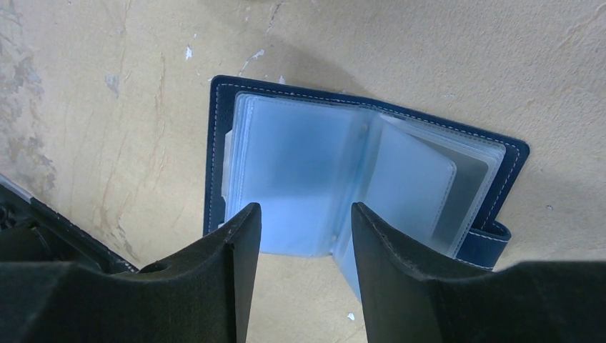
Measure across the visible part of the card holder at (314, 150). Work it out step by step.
Real span ≈ 15.8 cm
Edges: (207, 160), (505, 229)
Span in the image = sqrt((505 - 207)^2 + (229 - 160)^2) = 306 px
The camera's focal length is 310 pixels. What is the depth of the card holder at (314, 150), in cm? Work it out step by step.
Distance = focal length * real span / span in the image = 310 * 15.8 / 306 = 16.0 cm
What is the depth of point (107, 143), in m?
0.270
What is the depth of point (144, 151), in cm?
25.2
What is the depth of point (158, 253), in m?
0.291
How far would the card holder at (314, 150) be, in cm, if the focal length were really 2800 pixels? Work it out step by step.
Distance = focal length * real span / span in the image = 2800 * 15.8 / 306 = 144.6 cm
